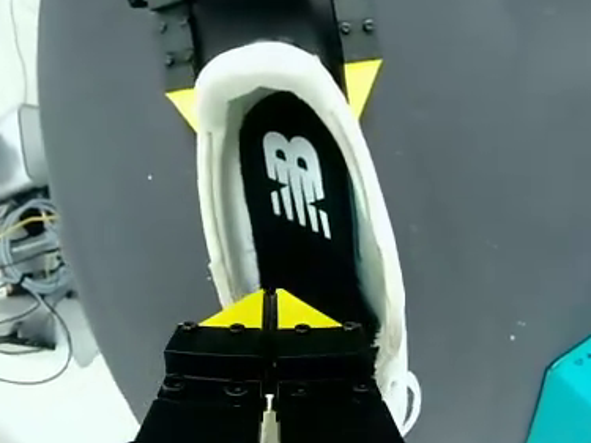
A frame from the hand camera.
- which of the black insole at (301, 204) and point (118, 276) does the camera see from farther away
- point (118, 276)
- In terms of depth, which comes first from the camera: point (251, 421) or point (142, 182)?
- point (251, 421)
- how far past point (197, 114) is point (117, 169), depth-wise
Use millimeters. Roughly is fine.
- about 104 mm
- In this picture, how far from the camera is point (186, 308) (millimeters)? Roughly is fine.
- about 232 mm
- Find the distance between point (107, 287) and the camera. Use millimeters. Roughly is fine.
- about 232 mm
